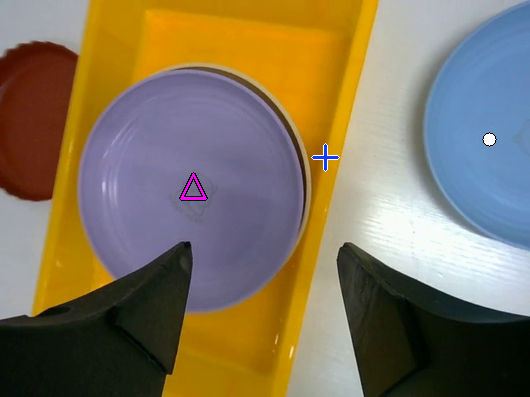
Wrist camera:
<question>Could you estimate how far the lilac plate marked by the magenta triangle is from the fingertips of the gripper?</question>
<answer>14.1 centimeters</answer>
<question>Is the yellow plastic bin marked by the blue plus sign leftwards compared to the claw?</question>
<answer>No</answer>
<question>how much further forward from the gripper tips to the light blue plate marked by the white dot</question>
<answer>14.0 centimeters</answer>
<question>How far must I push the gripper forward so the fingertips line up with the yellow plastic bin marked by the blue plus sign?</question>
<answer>11.4 centimeters</answer>
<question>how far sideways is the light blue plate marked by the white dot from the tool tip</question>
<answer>19.2 centimeters right</answer>
